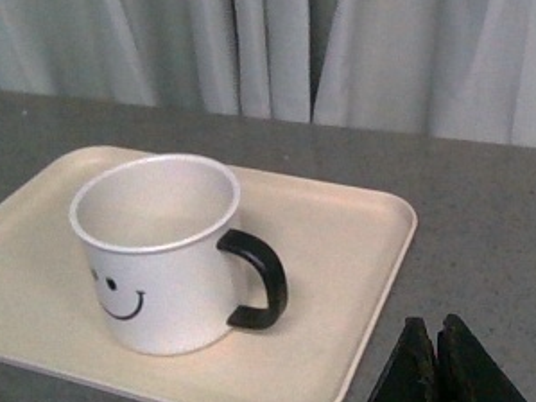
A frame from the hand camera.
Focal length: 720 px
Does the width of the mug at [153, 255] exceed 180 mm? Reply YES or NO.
NO
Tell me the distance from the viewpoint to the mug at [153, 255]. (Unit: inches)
14 in
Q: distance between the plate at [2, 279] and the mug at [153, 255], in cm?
18 cm
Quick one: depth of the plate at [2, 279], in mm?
479 mm
